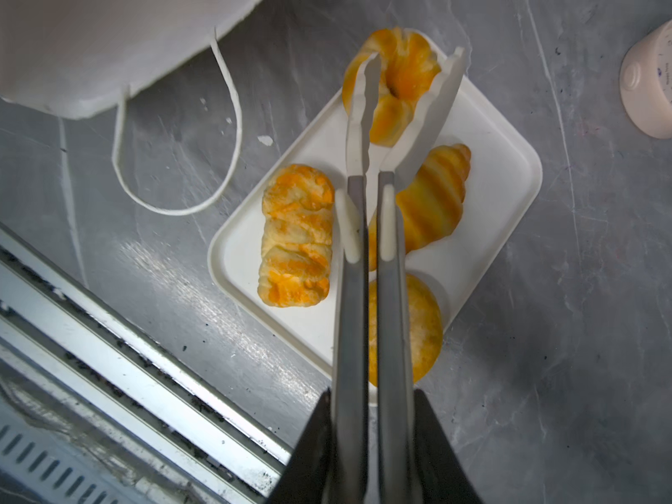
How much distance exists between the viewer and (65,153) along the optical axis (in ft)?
0.879

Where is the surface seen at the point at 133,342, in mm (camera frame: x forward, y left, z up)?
(267, 170, -72)

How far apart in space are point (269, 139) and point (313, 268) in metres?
0.130

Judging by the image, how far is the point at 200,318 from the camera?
272 mm

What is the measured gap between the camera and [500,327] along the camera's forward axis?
0.290 meters

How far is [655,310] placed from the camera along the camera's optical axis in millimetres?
304

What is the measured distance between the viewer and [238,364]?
273mm

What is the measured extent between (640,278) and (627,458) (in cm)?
20.1

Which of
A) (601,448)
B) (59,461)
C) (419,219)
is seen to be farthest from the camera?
(601,448)

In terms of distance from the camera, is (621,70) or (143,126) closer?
(143,126)

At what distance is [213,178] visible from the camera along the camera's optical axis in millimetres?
274

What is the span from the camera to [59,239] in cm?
26.7

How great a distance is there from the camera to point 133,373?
26.6 cm

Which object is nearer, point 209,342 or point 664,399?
point 209,342

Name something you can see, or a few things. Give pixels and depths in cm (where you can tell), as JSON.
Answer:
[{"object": "ring bagel", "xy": [389, 118]}, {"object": "croissant", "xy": [433, 200], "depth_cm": 23.4}, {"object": "tray", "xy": [507, 183], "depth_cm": 28.8}]

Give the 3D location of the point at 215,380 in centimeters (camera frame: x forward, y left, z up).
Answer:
(27.2, 10.5, -10.7)

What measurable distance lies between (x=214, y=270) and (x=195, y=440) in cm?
14.1

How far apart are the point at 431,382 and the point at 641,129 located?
39.0cm
